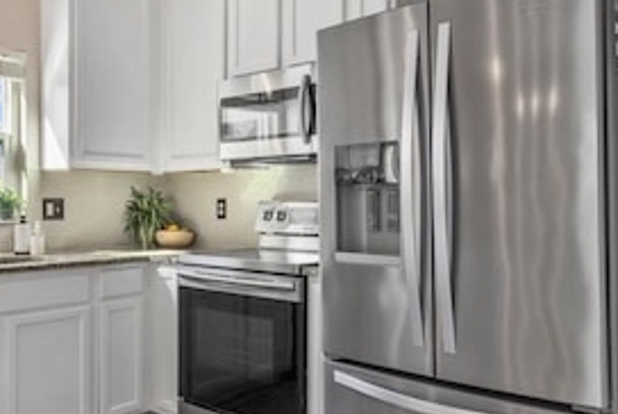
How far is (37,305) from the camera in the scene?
2886 millimetres

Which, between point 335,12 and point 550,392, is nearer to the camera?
point 550,392

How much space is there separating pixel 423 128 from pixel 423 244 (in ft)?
1.18

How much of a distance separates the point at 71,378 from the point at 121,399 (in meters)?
0.33

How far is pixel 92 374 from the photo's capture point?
123 inches

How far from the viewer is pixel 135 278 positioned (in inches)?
132

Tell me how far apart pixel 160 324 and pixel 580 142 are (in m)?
2.30

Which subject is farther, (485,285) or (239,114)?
(239,114)

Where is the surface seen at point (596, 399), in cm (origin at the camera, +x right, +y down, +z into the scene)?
(75, 50, 179)

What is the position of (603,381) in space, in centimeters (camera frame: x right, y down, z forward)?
(76, 46, 179)

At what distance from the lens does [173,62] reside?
3.76 meters

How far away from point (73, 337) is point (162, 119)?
140 cm

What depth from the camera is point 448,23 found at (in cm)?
202

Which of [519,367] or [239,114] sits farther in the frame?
[239,114]

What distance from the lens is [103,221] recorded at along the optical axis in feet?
12.7

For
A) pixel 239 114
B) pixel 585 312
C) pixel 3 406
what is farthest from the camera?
pixel 239 114

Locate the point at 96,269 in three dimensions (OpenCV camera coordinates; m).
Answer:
(-1.05, 0.31, 3.14)

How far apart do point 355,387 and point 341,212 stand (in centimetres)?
60

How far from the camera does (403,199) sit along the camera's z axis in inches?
82.3

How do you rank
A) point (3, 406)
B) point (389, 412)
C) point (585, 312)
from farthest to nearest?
point (3, 406)
point (389, 412)
point (585, 312)

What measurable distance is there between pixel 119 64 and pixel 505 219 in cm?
252

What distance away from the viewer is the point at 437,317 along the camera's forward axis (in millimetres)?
2030

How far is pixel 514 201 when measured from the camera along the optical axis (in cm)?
190
